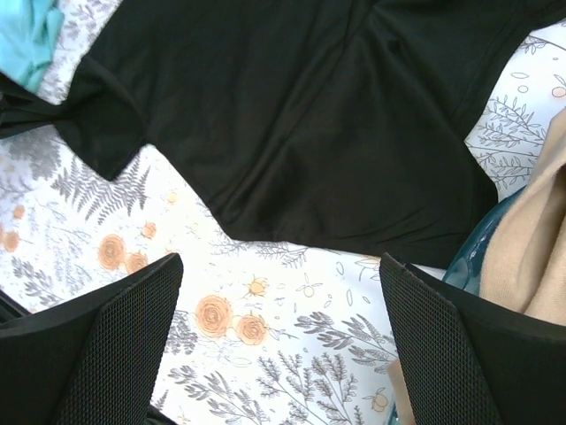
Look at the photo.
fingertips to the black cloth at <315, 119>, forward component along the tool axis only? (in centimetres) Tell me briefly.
The black cloth at <315, 119>: 18.6 centimeters.
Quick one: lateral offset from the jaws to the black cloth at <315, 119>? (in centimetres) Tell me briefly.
That's 2.9 centimeters to the right.
